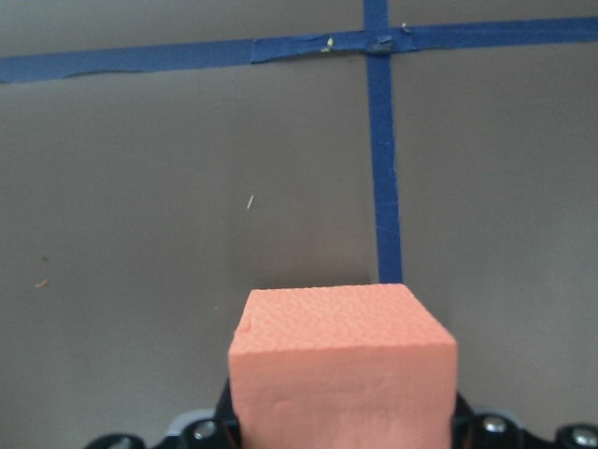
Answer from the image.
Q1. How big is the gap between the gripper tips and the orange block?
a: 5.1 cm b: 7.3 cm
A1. a

